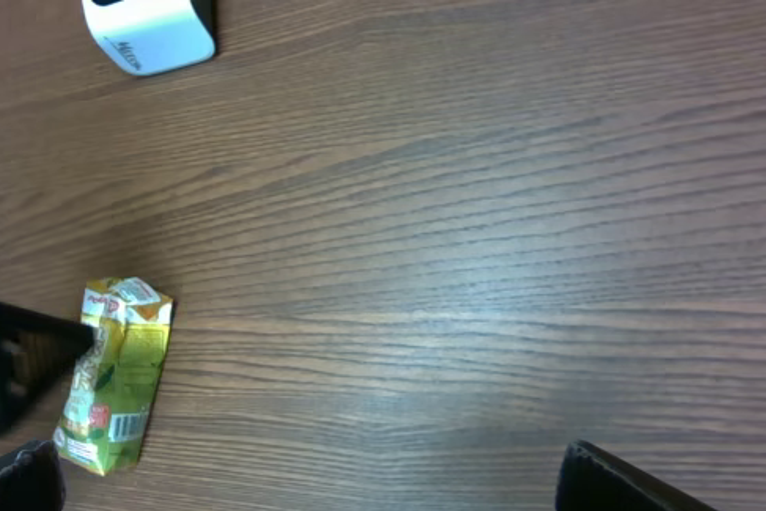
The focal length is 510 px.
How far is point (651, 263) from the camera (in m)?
0.298
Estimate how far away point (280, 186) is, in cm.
38.2
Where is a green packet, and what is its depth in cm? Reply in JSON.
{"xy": [126, 312], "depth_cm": 36.6}
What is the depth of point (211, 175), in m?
0.403
